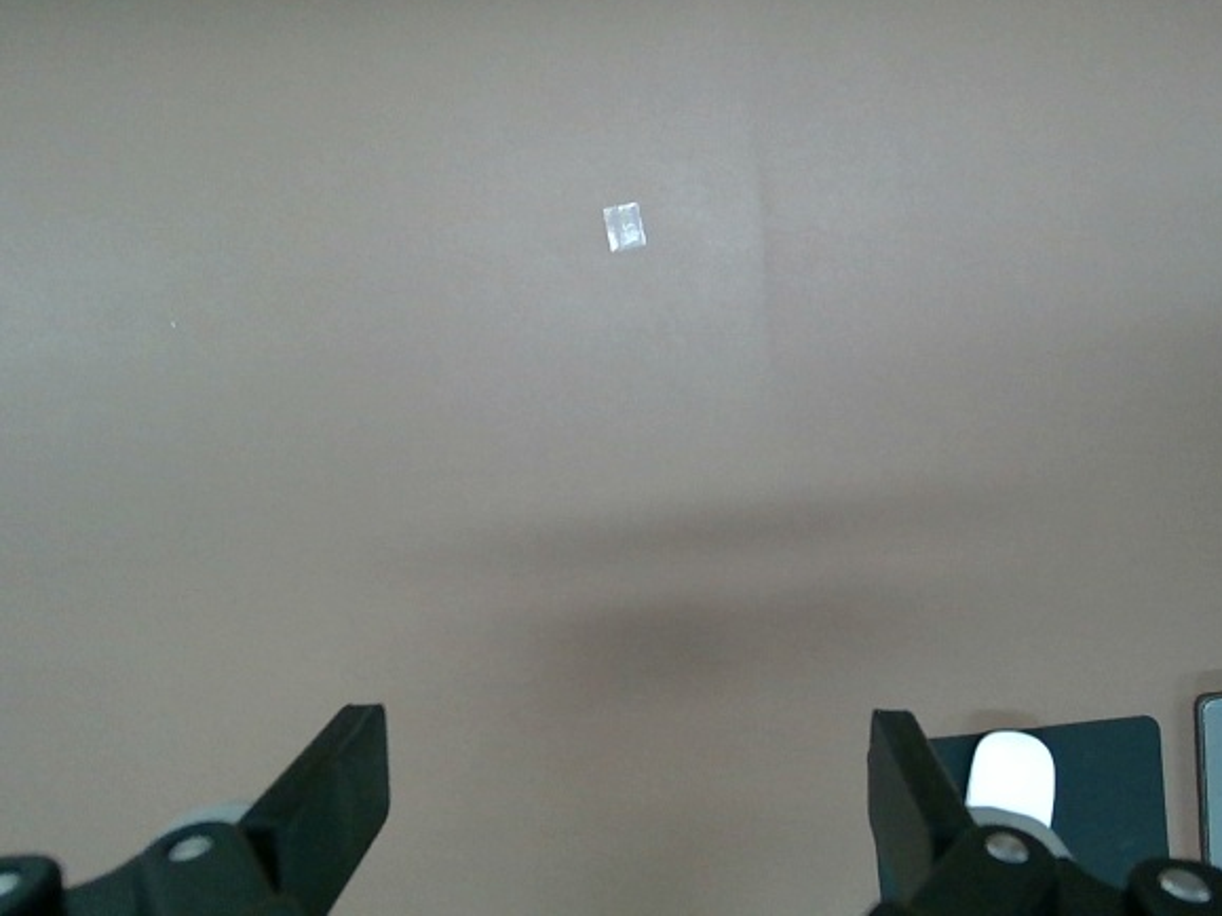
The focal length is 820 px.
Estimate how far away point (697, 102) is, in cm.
54.1
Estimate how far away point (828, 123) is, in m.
0.540
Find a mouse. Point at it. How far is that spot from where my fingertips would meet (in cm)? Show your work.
Where the fingertips would meet: at (630, 727), depth ≈ 16.4 cm
Mouse: at (1009, 771), depth ≈ 55.8 cm
Ahead = object depth - fingertip depth = 55.8 - 16.4 = 39.4 cm
Right of the fingertips ≈ 23.5 cm
Down from the fingertips ≈ 18.0 cm
Straight-line distance = √(ahead² + right² + down²) = √(39.4² + 23.5² + 18.0²) = 49.3 cm
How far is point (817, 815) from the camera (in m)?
0.583
